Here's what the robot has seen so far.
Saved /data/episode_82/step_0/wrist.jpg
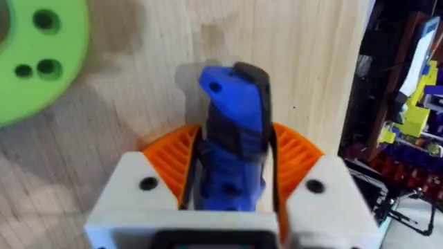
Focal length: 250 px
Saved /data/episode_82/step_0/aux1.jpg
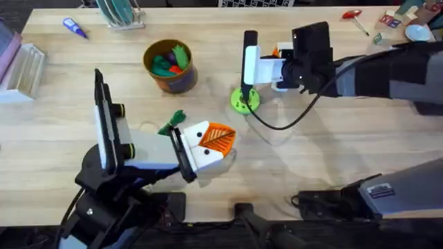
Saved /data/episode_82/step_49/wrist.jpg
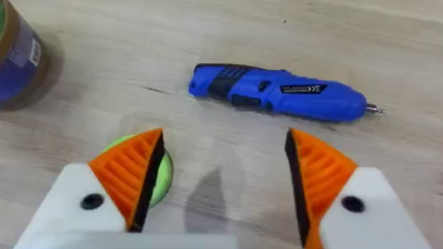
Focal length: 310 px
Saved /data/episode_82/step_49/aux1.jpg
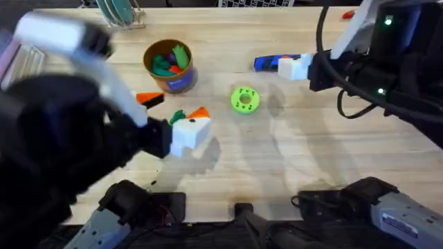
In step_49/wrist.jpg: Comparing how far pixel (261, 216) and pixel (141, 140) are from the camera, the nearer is pixel (141, 140).
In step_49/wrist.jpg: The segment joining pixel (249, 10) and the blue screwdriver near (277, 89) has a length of 0.153m.
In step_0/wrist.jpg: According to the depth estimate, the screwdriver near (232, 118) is 0.170m from the camera.
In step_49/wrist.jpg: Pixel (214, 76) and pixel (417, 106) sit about 0.252m from each other.
